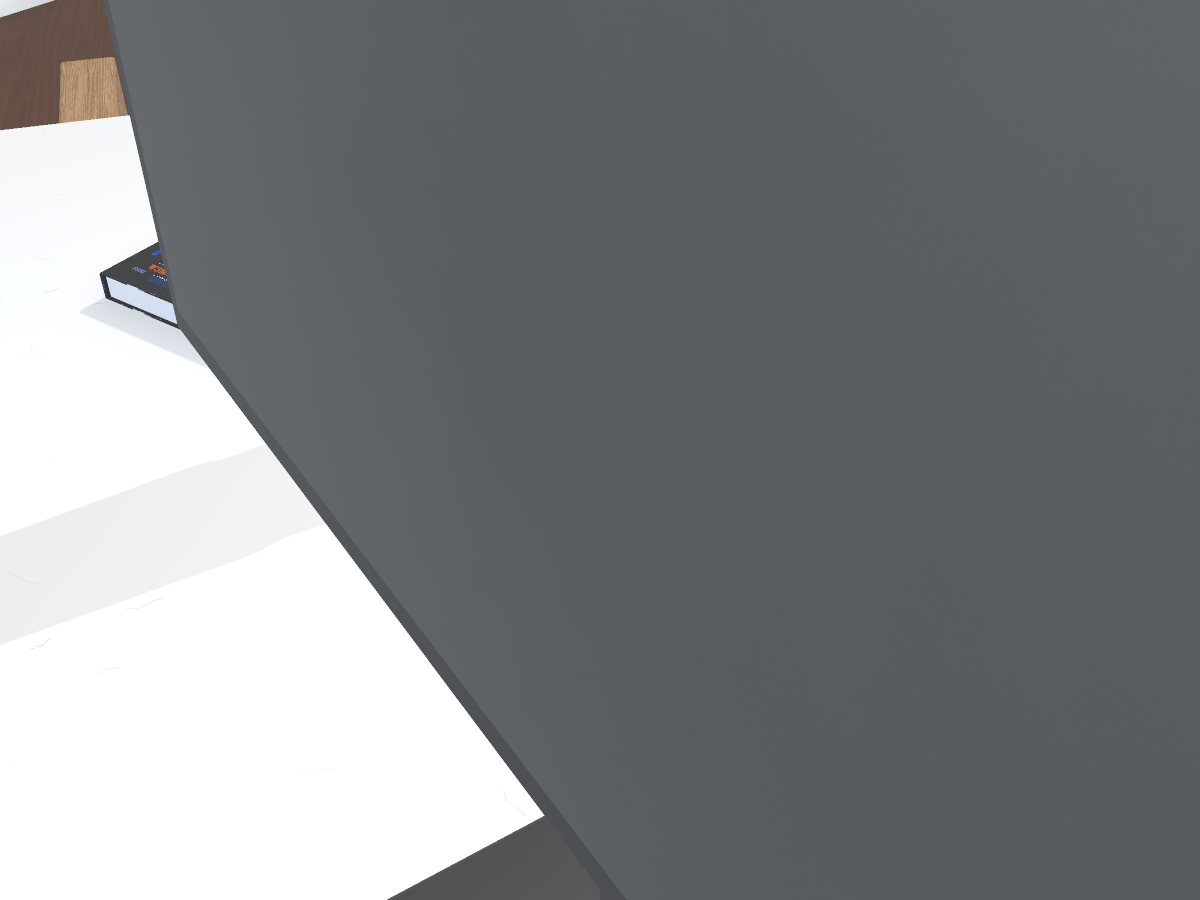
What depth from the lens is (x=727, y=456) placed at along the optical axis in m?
0.196

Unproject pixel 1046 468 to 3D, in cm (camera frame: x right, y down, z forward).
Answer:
(4.8, 0.2, 14.1)

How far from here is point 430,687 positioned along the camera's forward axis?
519 mm

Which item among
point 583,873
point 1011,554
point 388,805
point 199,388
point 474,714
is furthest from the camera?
point 199,388

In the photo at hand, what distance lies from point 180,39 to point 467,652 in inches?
7.39

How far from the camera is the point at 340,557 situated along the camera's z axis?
0.579 metres

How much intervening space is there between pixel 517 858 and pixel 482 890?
16 mm

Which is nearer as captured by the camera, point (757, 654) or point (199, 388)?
point (757, 654)

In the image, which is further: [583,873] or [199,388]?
[199,388]

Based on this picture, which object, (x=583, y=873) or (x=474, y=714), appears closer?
(x=474, y=714)

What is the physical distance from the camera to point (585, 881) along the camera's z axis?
0.439m

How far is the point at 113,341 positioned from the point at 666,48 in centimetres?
60.4

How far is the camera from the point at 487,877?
440 millimetres

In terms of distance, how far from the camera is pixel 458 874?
0.441 m

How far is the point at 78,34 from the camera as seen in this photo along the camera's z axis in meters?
3.431

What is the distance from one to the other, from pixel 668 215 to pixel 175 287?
34.1cm

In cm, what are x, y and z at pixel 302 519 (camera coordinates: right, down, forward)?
(-13.4, 3.1, 59.9)

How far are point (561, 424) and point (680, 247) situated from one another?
6.2 centimetres

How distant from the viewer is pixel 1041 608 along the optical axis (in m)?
0.150

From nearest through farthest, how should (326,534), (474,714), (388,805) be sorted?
(474,714) < (388,805) < (326,534)

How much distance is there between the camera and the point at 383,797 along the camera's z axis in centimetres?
47.8

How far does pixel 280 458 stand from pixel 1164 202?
357 mm

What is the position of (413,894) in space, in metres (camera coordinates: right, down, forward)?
(-0.061, 0.146, 0.435)
